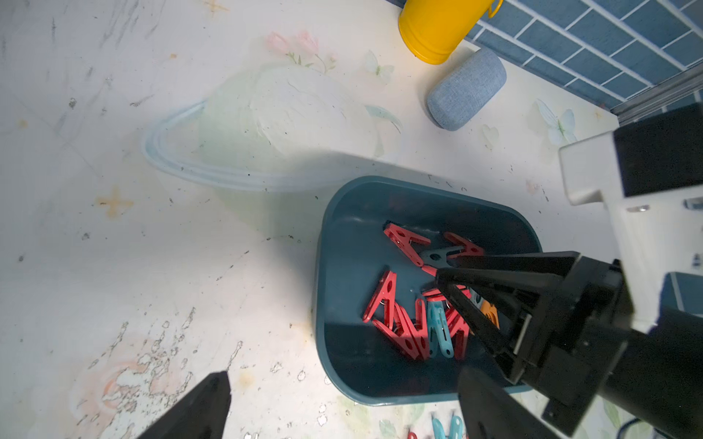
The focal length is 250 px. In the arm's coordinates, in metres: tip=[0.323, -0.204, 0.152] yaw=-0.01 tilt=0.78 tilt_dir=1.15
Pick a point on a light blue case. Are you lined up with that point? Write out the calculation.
Light blue case: pixel (465, 90)
Spot straight below the gripper: (286, 328)
Offset right in the image: about 0.208 m
Offset up in the image: about 0.269 m
Image right, in the arm's axes = (cos(yaw), sin(yaw)) = (cos(-0.01), sin(-0.01)) = (1.000, -0.010)
Image up, in the arm's axes = (-sin(yaw), cos(yaw)) = (0.010, 1.000)
Move = offset right * image right + offset up * image up = 0.208 * (1.000, -0.010) + 0.269 * (0.010, 1.000) = (0.211, 0.267) m
Goal = tip + move = (0.323, -0.204) + (0.211, 0.267) = (0.534, 0.063) m
Length of the move = sqrt(0.211^2 + 0.267^2) = 0.340 m
Lined up (within 0.02 m)? 0.340 >= 0.02, so no
